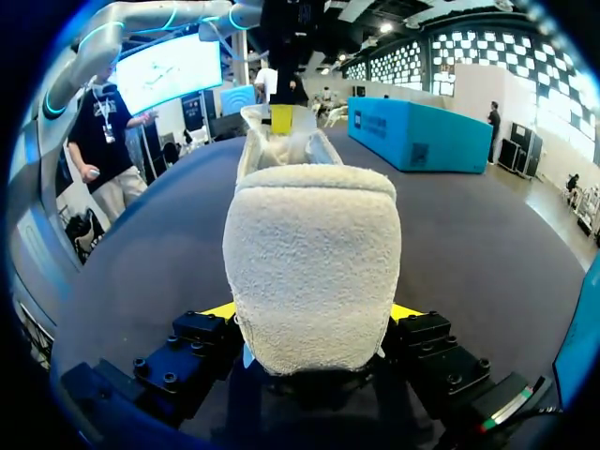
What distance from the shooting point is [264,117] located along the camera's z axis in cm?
17.7

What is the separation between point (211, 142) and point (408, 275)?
8.097ft

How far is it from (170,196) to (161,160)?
8.812 ft

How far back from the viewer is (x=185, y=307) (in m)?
0.140

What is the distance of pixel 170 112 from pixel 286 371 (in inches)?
184.29

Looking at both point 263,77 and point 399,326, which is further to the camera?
point 263,77

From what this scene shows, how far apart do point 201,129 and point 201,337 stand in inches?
173.67

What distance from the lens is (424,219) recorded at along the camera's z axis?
225 millimetres

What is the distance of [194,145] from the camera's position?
3009 millimetres

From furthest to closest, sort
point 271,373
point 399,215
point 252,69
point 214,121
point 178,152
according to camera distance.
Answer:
1. point 252,69
2. point 178,152
3. point 214,121
4. point 399,215
5. point 271,373

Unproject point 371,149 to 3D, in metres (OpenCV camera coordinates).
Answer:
(0.149, -0.207, 0.459)

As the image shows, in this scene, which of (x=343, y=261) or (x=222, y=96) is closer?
(x=343, y=261)

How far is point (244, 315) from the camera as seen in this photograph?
6.4 centimetres

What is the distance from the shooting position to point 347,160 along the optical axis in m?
0.401

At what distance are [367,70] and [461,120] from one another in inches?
287.01

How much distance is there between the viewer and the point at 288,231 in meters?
0.060

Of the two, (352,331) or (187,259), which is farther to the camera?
(187,259)

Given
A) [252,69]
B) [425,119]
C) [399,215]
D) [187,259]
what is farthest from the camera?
[252,69]

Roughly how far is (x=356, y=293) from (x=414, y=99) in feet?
23.011

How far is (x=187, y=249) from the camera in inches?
7.95

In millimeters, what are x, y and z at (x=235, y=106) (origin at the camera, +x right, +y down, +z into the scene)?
(-1160, -1861, 2366)

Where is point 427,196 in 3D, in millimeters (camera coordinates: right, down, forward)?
(182, -54, 272)

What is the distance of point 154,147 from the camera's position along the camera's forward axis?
6.064 feet
